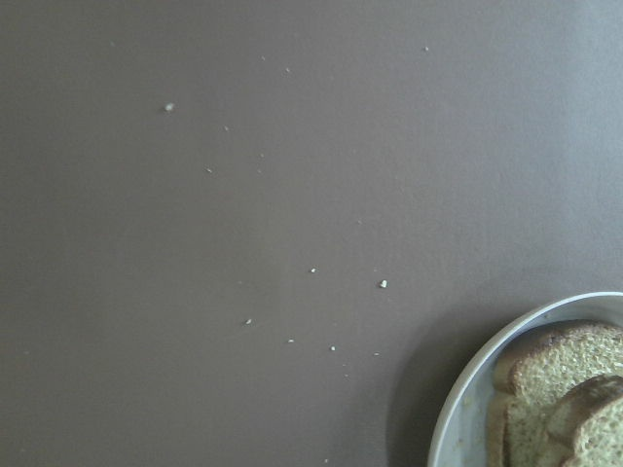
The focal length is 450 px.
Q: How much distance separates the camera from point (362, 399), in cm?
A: approximately 25.3 centimetres
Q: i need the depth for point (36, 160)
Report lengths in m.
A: approximately 0.210 metres
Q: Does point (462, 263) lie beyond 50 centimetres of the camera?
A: no
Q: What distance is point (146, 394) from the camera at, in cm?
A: approximately 22.8 centimetres
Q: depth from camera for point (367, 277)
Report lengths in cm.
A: approximately 25.0 centimetres
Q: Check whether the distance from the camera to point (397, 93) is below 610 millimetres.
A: yes
